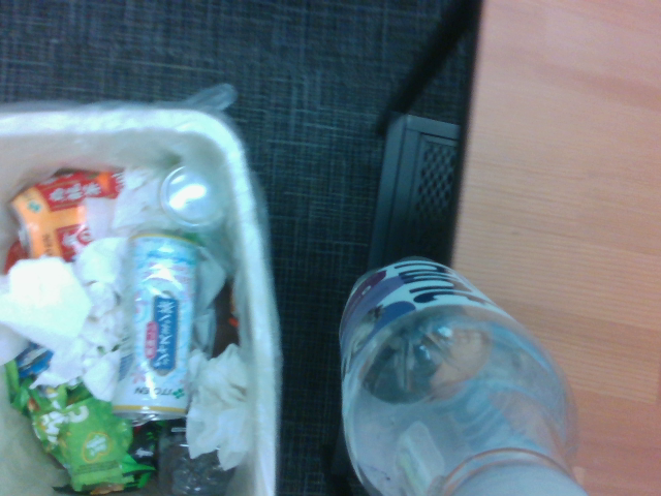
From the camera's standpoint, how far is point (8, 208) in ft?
1.681

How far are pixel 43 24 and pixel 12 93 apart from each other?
0.096m

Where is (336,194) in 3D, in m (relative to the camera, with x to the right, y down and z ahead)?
(0.006, -0.063, 0.839)

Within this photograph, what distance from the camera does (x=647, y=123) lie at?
0.372 meters

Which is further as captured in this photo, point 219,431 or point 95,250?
point 95,250

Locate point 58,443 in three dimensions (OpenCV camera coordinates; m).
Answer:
(-0.217, 0.160, 0.501)

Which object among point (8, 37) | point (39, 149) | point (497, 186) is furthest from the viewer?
point (8, 37)

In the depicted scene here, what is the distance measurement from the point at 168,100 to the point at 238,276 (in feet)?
1.399

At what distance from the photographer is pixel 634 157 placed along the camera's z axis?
0.371m

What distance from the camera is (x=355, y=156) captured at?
0.841 metres

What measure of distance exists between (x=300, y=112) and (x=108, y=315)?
0.423m

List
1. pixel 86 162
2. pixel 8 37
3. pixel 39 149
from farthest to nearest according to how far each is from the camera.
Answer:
pixel 8 37
pixel 86 162
pixel 39 149

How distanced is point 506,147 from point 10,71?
682mm

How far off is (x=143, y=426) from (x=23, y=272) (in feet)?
0.493

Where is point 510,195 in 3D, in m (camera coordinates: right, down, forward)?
(0.104, -0.027, 0.365)

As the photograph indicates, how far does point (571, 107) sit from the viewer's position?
36.7cm

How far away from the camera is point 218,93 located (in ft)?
2.688

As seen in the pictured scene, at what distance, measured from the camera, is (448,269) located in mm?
358

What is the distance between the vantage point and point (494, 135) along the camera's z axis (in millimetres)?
363

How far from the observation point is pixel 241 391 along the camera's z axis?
1.526 ft

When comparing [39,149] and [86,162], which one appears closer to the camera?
[39,149]

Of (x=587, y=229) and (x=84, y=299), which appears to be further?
(x=84, y=299)

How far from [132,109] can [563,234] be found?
293mm
